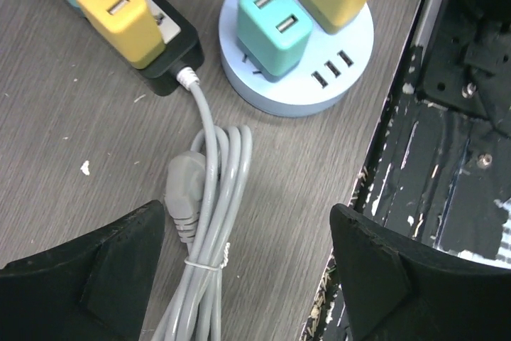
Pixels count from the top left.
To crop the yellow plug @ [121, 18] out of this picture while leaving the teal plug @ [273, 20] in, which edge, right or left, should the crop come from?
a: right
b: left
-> b
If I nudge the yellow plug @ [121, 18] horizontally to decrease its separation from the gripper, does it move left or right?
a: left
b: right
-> b
